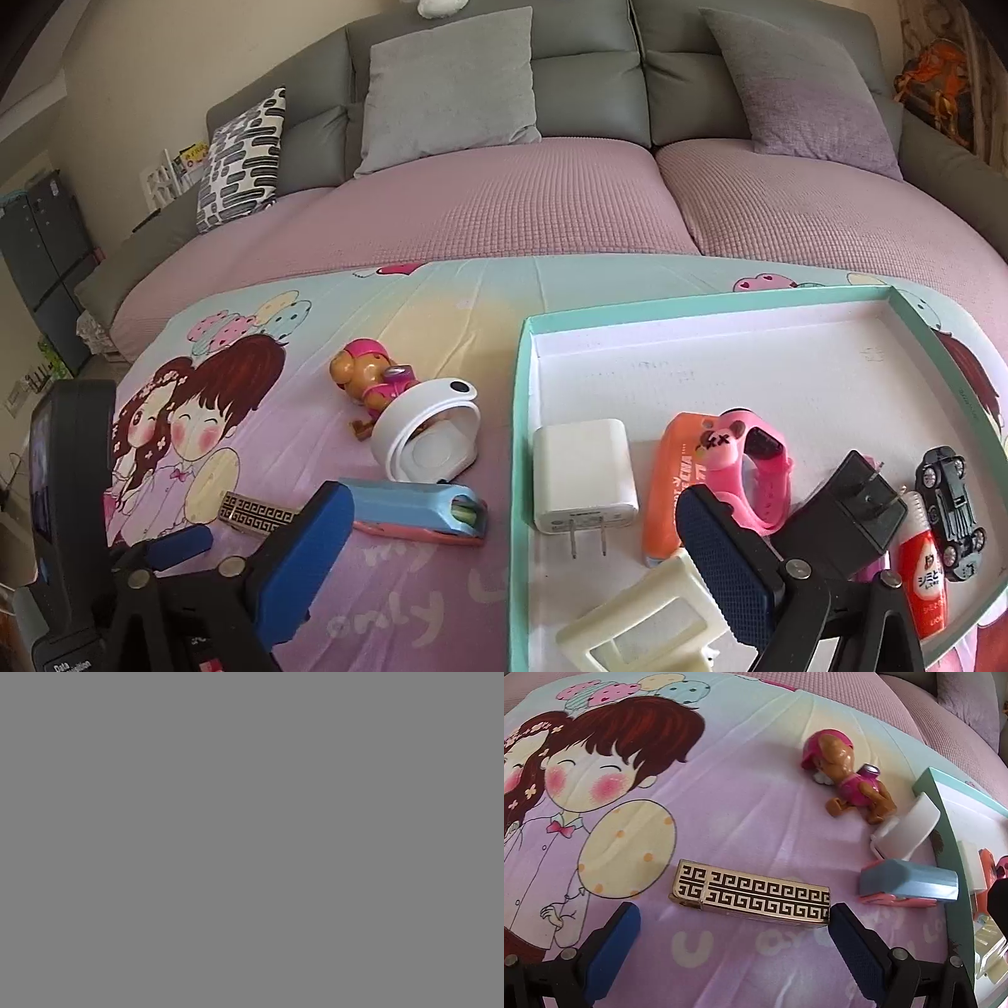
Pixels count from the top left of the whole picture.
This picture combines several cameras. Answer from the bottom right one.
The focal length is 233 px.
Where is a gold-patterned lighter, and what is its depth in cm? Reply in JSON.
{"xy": [753, 893], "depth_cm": 10.9}
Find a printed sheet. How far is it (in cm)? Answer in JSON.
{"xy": [734, 814], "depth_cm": 14.0}
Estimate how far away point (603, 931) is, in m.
0.080
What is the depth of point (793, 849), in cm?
13.3
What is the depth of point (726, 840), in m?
0.133
